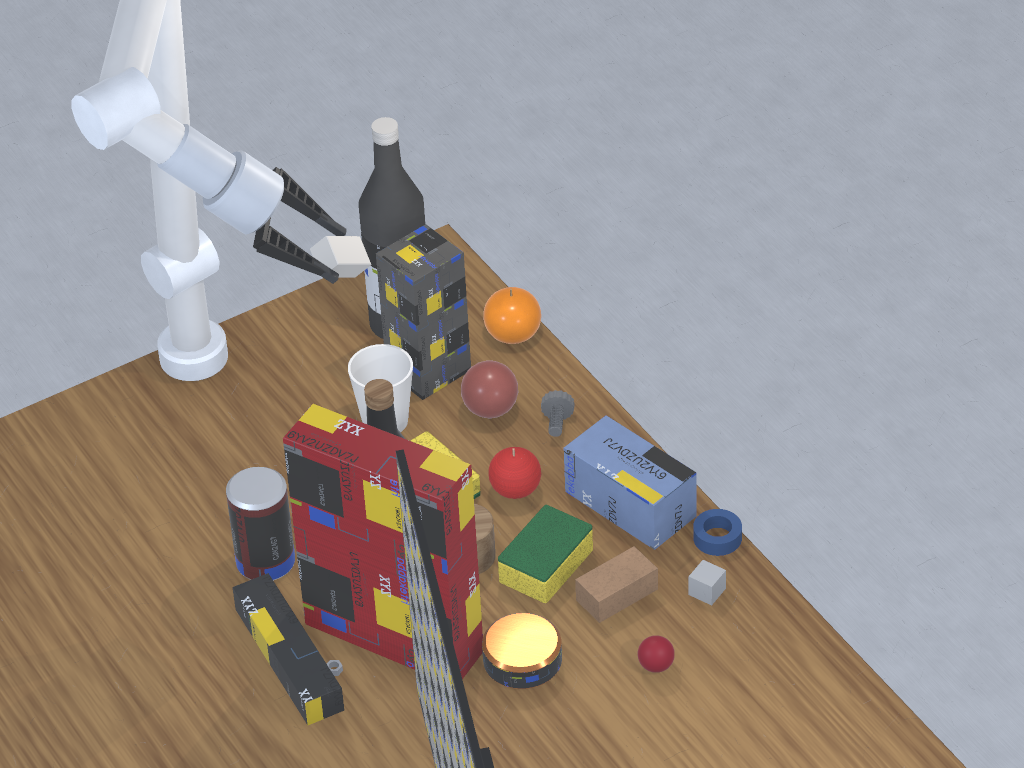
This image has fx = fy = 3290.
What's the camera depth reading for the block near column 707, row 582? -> 358 cm.
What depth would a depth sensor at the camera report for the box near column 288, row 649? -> 352 cm.
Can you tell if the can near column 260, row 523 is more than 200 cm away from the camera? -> Yes.
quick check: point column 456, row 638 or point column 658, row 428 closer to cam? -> Point column 456, row 638.
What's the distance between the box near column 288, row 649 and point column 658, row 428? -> 155 cm.
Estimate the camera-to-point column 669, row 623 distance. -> 358 cm.
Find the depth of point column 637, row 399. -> 504 cm.
